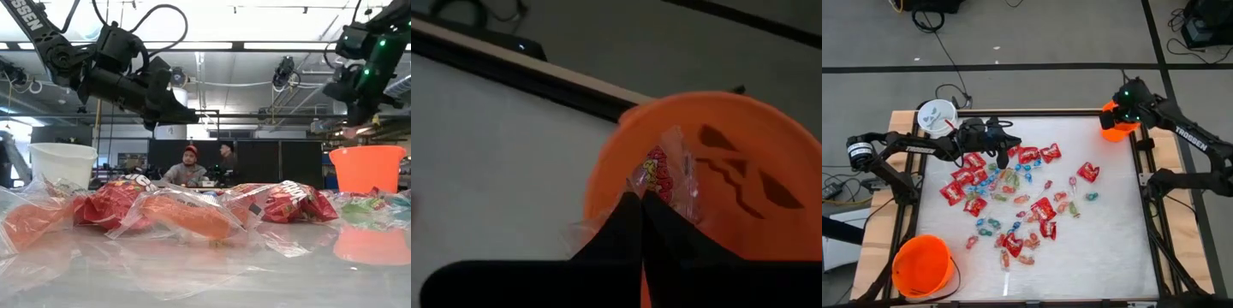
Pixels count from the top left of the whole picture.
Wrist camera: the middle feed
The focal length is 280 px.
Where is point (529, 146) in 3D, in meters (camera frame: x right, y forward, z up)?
(-0.088, 0.281, 0.007)

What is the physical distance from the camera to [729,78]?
123.8 cm

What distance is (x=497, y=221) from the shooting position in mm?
260

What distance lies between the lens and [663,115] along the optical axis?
18.0 centimetres

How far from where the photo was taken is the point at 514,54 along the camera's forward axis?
0.301 meters

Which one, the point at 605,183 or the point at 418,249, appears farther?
the point at 418,249

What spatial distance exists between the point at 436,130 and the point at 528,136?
0.096m

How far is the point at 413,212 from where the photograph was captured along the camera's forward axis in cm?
26.1

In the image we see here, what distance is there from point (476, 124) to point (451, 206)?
8.5 cm

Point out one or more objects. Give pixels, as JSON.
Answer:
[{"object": "face bucket", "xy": [749, 188]}, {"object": "clear-wrapped sweet", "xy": [668, 178]}]

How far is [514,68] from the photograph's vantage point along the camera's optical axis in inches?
11.26

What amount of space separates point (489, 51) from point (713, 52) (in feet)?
3.908

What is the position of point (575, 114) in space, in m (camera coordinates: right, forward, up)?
(-0.043, 0.291, 0.041)

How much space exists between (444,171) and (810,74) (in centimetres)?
147.2

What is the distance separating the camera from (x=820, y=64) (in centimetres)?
126.4

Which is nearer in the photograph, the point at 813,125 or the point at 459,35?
the point at 459,35

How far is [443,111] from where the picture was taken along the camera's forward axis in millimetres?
290

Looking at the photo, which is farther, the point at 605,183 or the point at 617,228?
the point at 605,183
